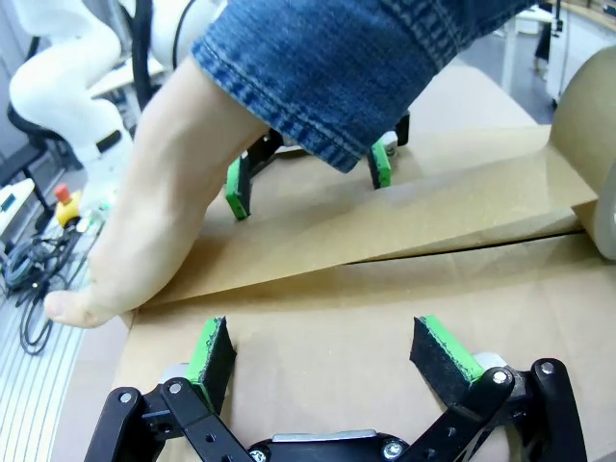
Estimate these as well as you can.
In this photo, of the spot at <200, 448> and the spot at <83, 220>, the one closer to the camera is the spot at <200, 448>.
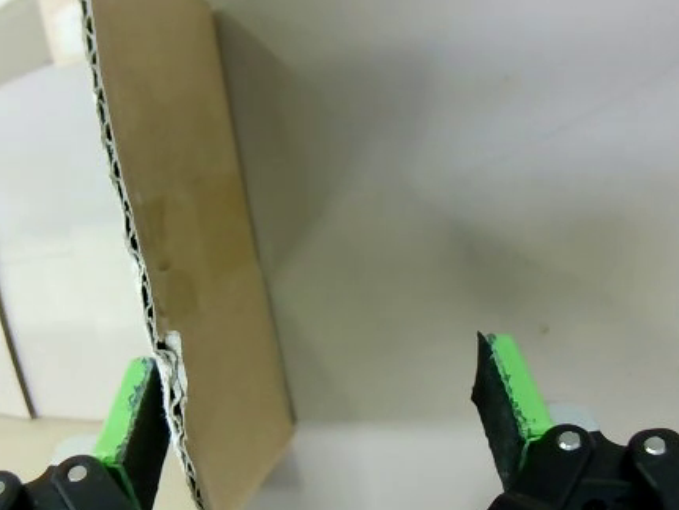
In this photo, of the spot at <144, 52> and the spot at <273, 41>, the one closer to the camera is the spot at <144, 52>.
